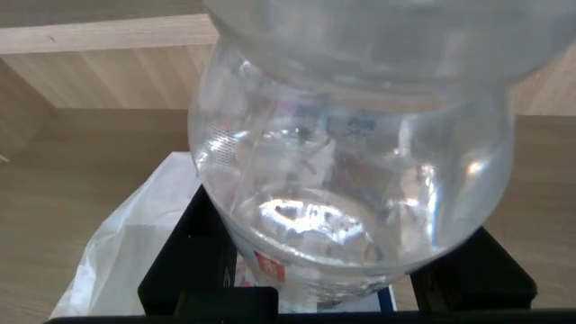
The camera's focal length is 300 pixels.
pixel (77, 157) z-depth:
53.7 cm.
foreground pick, pixel (143, 252) vs pixel (43, 85):
Pixel (143, 252).
pixel (43, 85) to pixel (535, 194) straight line:
86.7 cm.
pixel (542, 247) camera range:
31.2 cm.
camera depth of pixel (535, 194):
34.7 cm.
Euclidean distance pixel (143, 252) to pixel (542, 247):
44.2 cm.
